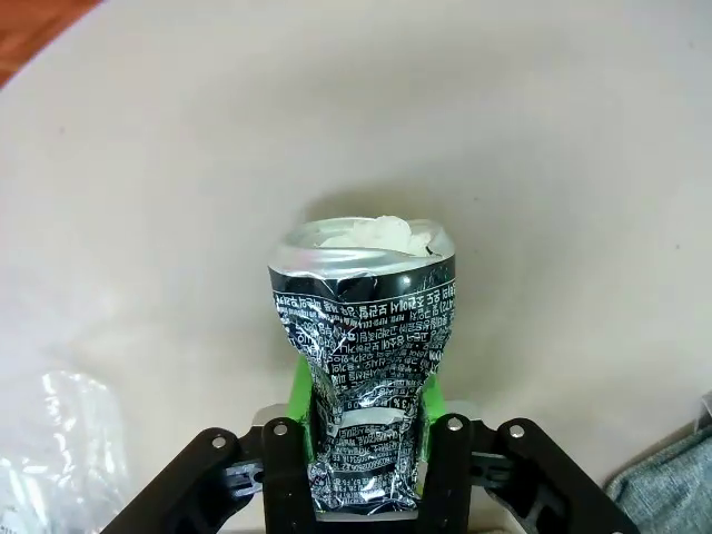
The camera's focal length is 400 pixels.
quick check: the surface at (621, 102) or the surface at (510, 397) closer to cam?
surface at (621, 102)
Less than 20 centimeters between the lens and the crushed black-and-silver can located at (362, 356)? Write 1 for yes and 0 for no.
1
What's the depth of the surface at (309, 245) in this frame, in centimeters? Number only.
11.5
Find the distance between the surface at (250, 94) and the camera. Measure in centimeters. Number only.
14.2
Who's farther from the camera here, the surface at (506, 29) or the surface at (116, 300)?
surface at (116, 300)
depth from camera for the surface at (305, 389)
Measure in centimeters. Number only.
12.1
